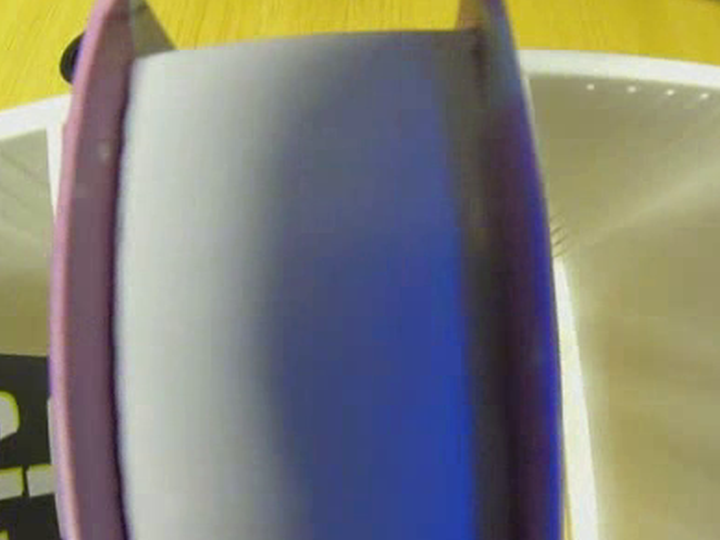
Along the viewing direction, how far away is the surface at (x=187, y=463)? A rough figure will do.

0.06 metres

From where this photo was taken, how far away is the thick book at pixel (x=308, y=474)? A rough figure will do.

0.06 metres

Distance between the surface at (x=367, y=405) and the surface at (x=469, y=418) please
A rough figure will do.

0.01 metres

Does the surface at (x=469, y=418) fall at a range of less than 0.11 metres from the camera?

Yes

Please compute the straight-line distance between the surface at (x=361, y=348) and the surface at (x=458, y=468). A rough figure will do.

0.02 metres

